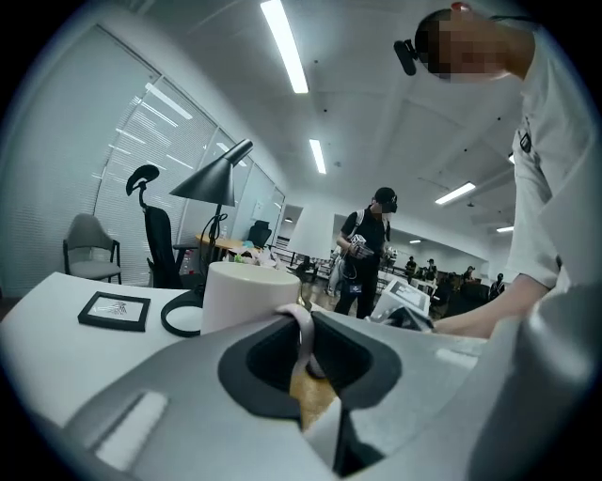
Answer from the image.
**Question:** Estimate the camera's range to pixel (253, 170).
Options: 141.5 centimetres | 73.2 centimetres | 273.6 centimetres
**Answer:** 273.6 centimetres

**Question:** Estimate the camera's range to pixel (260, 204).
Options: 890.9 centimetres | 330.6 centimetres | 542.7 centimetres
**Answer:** 330.6 centimetres

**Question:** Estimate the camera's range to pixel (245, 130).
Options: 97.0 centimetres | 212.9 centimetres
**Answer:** 212.9 centimetres

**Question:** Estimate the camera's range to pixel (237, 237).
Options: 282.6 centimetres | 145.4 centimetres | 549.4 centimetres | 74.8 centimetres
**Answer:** 282.6 centimetres

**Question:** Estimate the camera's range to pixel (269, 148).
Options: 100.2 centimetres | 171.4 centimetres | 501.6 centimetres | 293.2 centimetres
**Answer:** 293.2 centimetres

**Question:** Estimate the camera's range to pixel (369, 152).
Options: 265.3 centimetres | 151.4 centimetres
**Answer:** 265.3 centimetres

